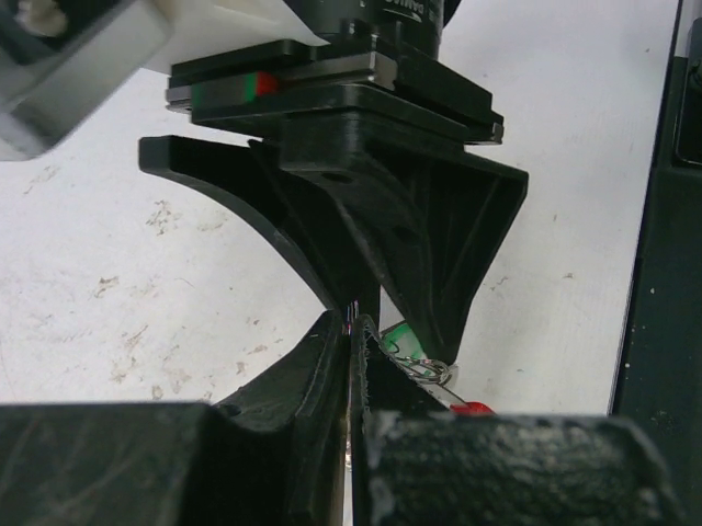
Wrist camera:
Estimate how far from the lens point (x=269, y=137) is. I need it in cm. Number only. 14.6
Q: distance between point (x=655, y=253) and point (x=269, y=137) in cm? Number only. 28.7
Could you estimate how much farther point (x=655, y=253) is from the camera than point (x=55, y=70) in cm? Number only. 23.5
